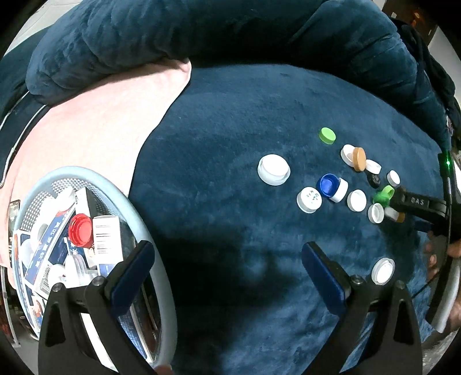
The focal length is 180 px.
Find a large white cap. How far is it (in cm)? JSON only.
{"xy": [274, 169], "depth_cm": 20.6}
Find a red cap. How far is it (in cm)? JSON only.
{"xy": [80, 229], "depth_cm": 11.7}
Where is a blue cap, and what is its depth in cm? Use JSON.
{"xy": [328, 184], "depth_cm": 21.3}
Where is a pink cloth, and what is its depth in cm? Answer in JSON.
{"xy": [100, 121], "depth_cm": 25.3}
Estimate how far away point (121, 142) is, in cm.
23.3
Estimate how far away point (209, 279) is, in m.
0.174
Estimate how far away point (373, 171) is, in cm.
22.5
